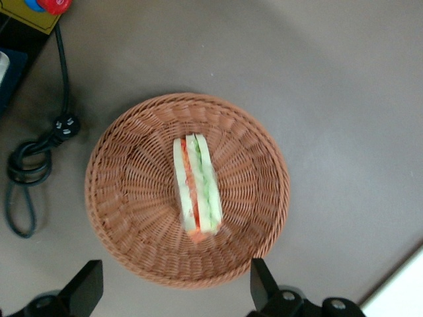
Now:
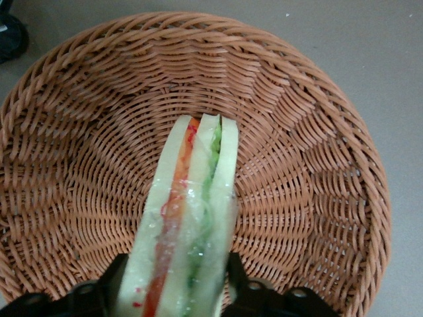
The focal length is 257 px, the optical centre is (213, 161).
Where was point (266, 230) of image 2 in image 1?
[234, 184]
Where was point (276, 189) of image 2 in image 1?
[233, 162]
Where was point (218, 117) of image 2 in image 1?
[193, 135]
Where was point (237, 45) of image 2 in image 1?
[192, 103]
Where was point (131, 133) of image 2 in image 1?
[150, 155]
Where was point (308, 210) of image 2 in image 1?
[252, 168]
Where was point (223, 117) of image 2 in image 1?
[196, 134]
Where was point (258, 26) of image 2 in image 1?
[199, 83]
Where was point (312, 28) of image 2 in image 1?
[226, 77]
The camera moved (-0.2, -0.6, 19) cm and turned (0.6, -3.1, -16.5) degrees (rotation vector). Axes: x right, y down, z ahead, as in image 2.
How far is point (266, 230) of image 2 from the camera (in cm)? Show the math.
Match in image 1: (234, 184)
Lens distortion: small
With the camera's turn undone = (234, 184) rotated by (-0.6, 3.1, 16.5) degrees = (240, 194)
Disparity in y = 194 - 230 = -36 px
Pixels from centre = 194 - 161 = 33 px
Depth = (focal length × move down - pixels from centre × move ahead) / disparity = (257 × (-0.6) - 33 × 19) / (-36) = (-154.2 - 627) / (-36) = -781.2 / (-36) = 21.7 cm
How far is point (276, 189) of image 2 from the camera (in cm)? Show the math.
Match in image 1: (233, 162)
Lens distortion: small
With the camera's turn undone = (233, 162) rotated by (-0.6, 3.1, 16.5) degrees = (245, 172)
Disparity in x = 245 - 276 = -31 px
Pixels from centre = 245 - 213 = 32 px
Depth = (focal length × move right - pixels from centre × move ahead) / disparity = (257 × (-0.2) - 32 × 19) / (-31) = (-51.4 - 608) / (-31) = -659.4 / (-31) = 21.3 cm
